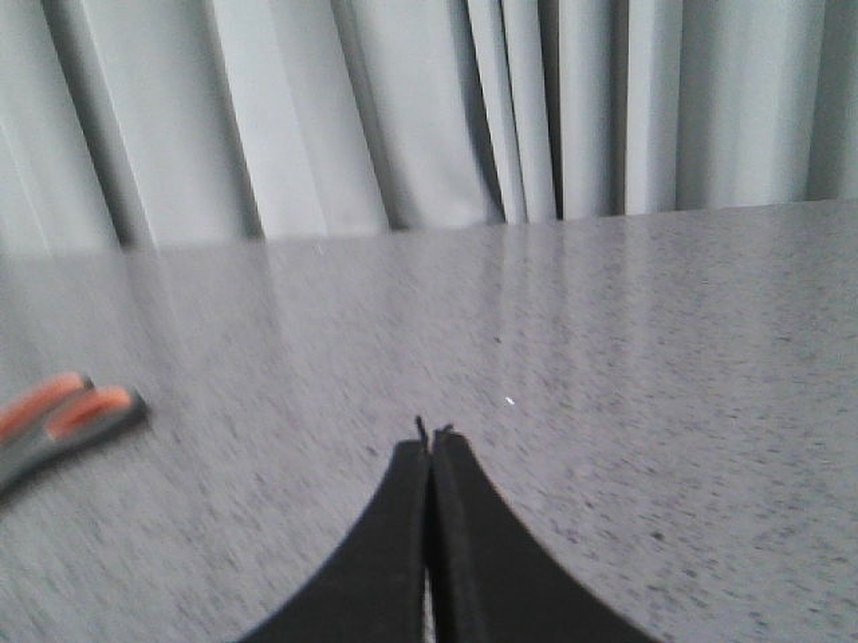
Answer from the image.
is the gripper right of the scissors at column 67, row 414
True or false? True
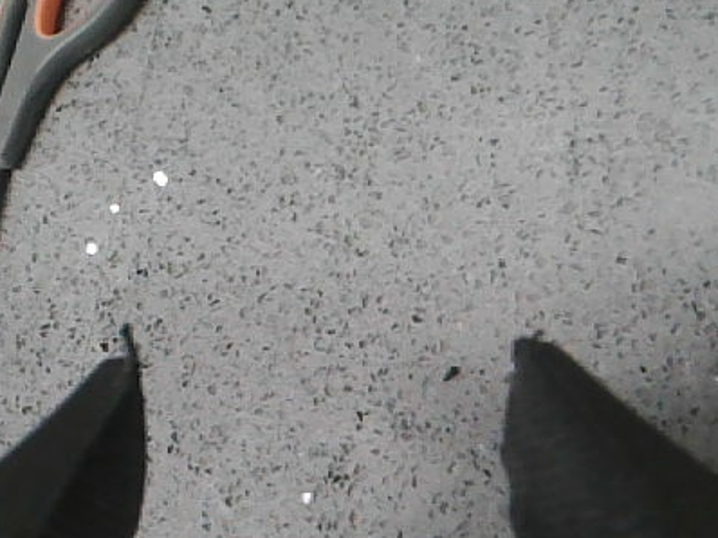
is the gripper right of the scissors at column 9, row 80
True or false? True
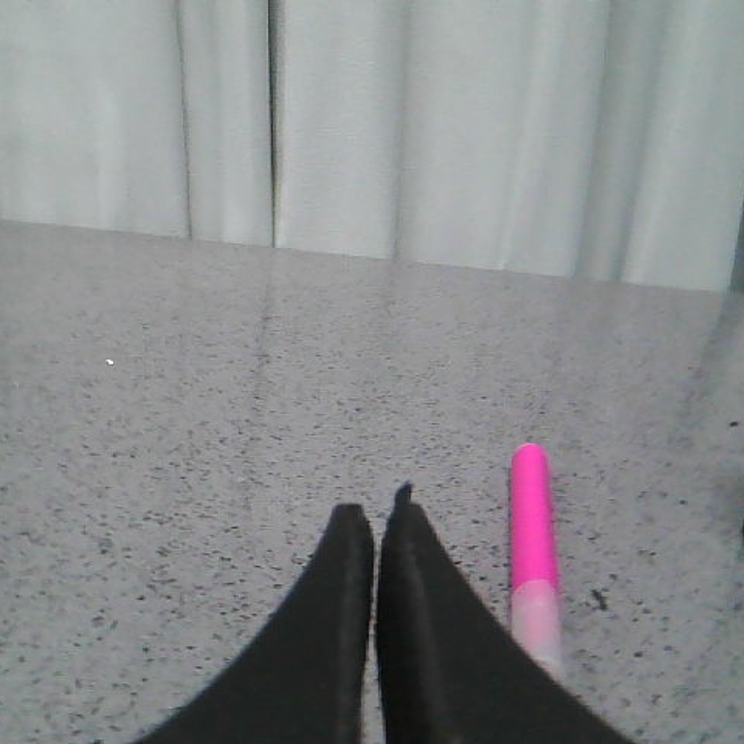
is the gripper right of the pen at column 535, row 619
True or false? False
